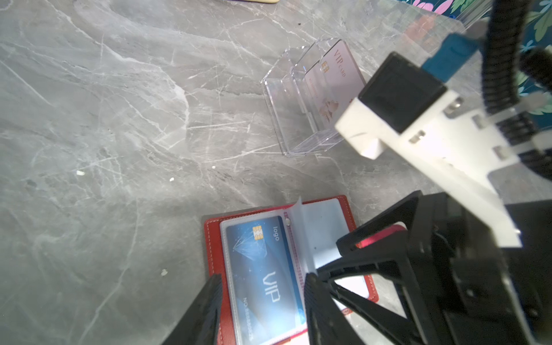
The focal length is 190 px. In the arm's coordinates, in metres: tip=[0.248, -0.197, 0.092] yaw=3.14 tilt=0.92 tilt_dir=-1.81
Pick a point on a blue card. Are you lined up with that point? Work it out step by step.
Blue card: at (260, 263)
Where the gripper would land if lowered vertically: (235, 277)
Error right in the picture ≈ 0.022 m
Error up in the picture ≈ 0.011 m
Picture right, in the arm's axes = (cos(yaw), sin(yaw)) = (cos(3.14), sin(3.14)) = (-1.000, 0.002)
Picture up, in the arm's axes = (-sin(yaw), cos(yaw)) = (-0.002, -1.000)
Move = error right × picture right + error up × picture up = 0.022 × (-1.000, 0.002) + 0.011 × (-0.002, -1.000) = (-0.022, -0.011) m
New position = tip + move = (0.248, -0.197) + (-0.022, -0.011) = (0.226, -0.208) m
Distance to move = √((-0.022)² + (-0.011)²) = 0.025 m
Lined up (within 0.02 m)? 0.025 ≥ 0.02, so no
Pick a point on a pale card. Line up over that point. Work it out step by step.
Pale card: at (337, 75)
Where the gripper would land if lowered vertically: (235, 277)
Error right in the picture ≈ 0.094 m
Error up in the picture ≈ 0.190 m
Picture right, in the arm's axes = (cos(yaw), sin(yaw)) = (cos(3.14), sin(3.14)) = (-1.000, 0.002)
Picture up, in the arm's axes = (-sin(yaw), cos(yaw)) = (-0.002, -1.000)
Move = error right × picture right + error up × picture up = 0.094 × (-1.000, 0.002) + 0.190 × (-0.002, -1.000) = (-0.094, -0.190) m
New position = tip + move = (0.248, -0.197) + (-0.094, -0.190) = (0.154, -0.387) m
Distance to move = √((-0.094)² + (-0.190)²) = 0.212 m
Already lined up (within 0.02 m)? 0.212 ≥ 0.02, so no
